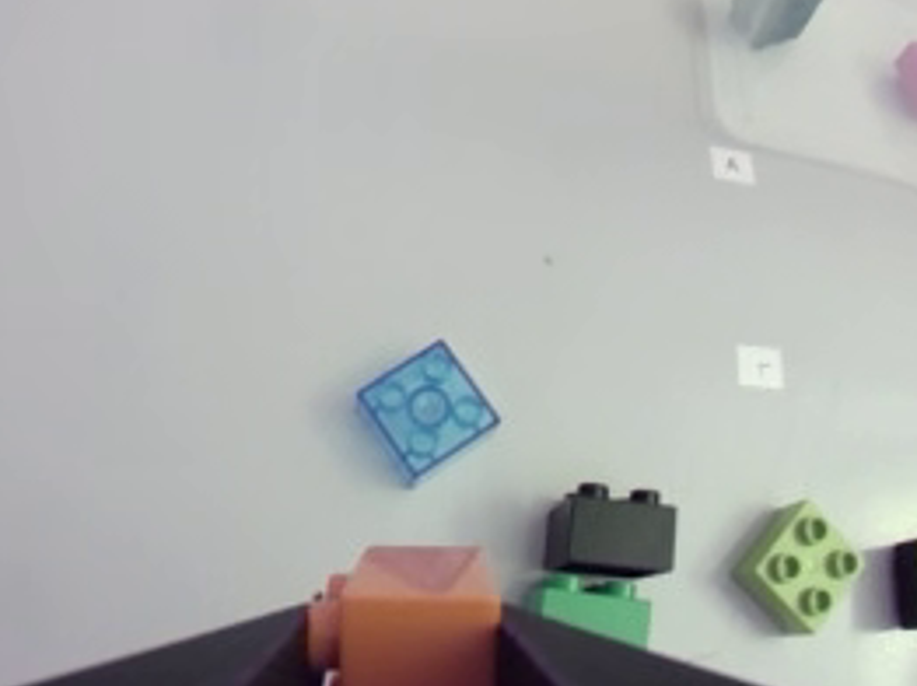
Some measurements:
The true width of the blue brick at <425, 404> is 31 mm.
The green brick at <799, 561> has a depth from the camera of 221 mm.
